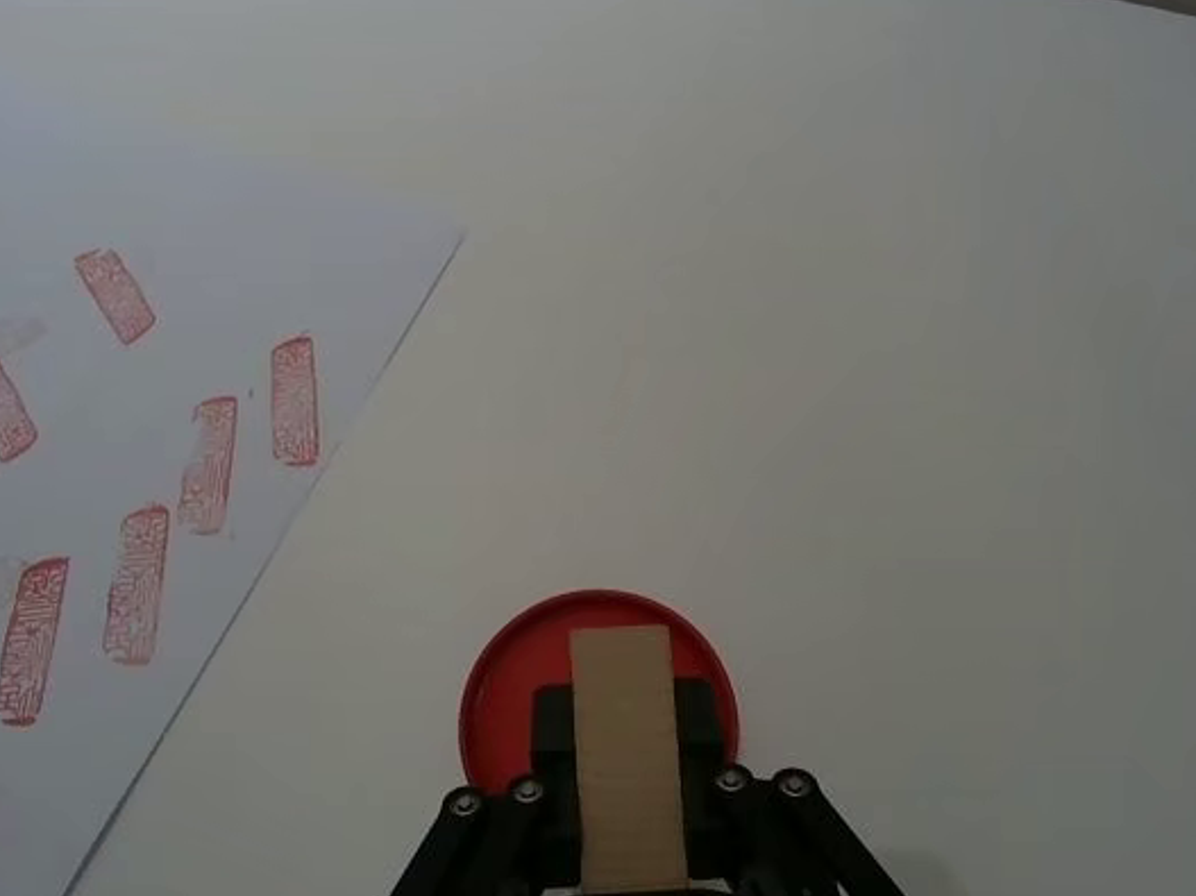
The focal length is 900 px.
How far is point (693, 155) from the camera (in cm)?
29.4
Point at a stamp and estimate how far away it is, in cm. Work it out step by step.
Pixel: (28, 643)
Endpoints: (12, 723), (46, 559)
Size in pixels = sqrt((46 - 12)^2 + (723 - 559)^2) = 167 px
True size: about 4.1 cm
Distance from the camera = focal length * true size / size in pixels = 900 * 4.1 / 167 = 22.1 cm
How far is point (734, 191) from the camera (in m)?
0.288
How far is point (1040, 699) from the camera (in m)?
0.224
